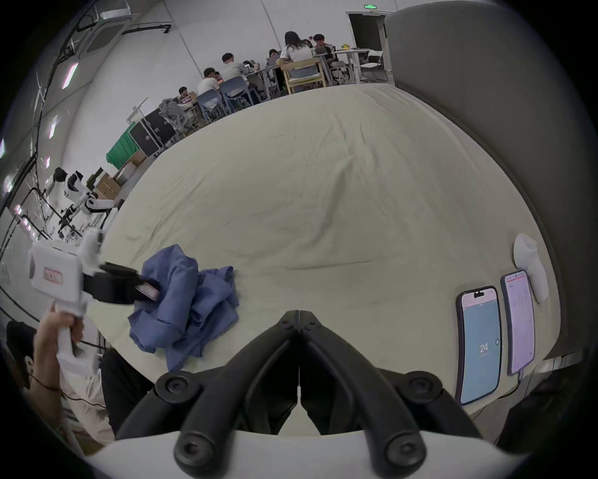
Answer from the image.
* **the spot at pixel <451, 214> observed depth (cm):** 23.3
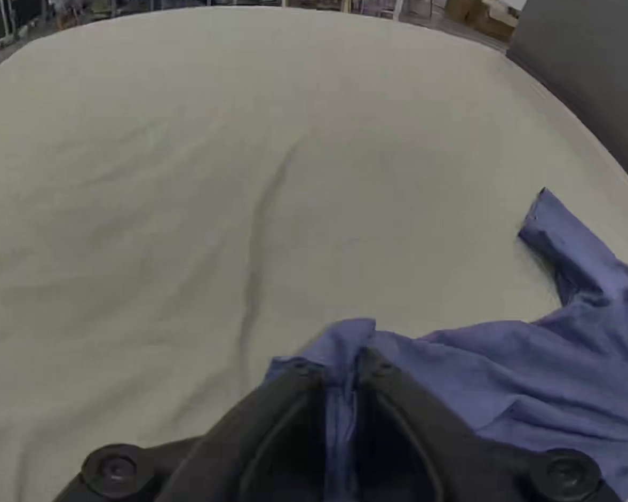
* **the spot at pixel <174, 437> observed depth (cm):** 18.3
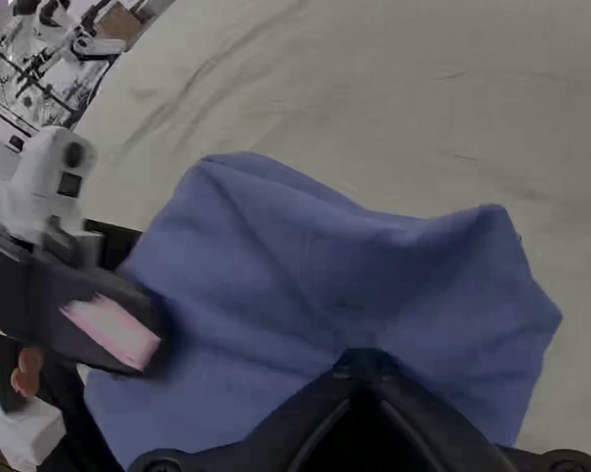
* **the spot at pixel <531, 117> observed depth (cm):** 12.0
